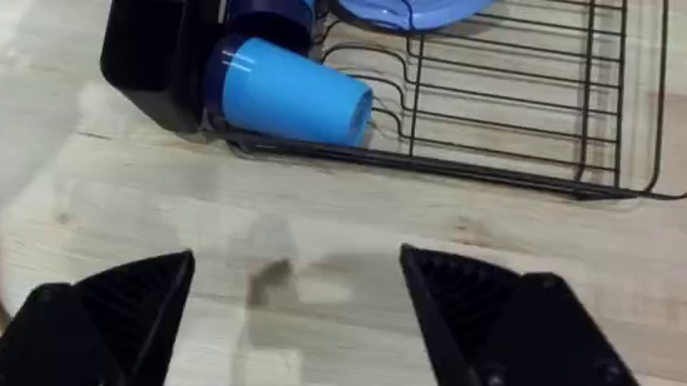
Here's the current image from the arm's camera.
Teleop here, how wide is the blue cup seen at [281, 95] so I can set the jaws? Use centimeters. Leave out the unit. 6.4
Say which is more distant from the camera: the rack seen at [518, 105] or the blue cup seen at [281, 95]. rack
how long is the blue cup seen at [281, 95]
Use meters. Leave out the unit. 0.131
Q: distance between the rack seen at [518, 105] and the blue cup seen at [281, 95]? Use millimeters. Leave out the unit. 252
